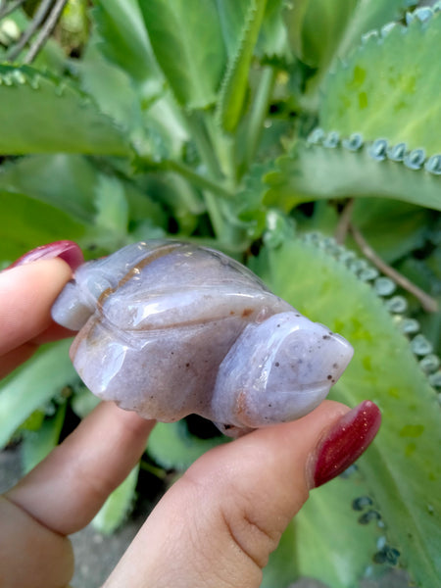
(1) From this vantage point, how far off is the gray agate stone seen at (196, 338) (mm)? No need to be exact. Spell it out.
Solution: one hundred twenty-nine millimetres
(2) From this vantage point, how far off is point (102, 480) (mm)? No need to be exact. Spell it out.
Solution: one hundred seventy-seven millimetres
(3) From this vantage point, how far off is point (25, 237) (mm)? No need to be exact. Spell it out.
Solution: one hundred seventy-nine millimetres
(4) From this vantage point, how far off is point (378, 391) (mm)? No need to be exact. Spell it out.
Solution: one hundred forty-nine millimetres
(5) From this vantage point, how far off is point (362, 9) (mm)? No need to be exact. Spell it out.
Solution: one hundred seventy-eight millimetres
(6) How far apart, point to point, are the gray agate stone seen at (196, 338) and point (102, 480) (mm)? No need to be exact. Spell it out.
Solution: sixty-six millimetres
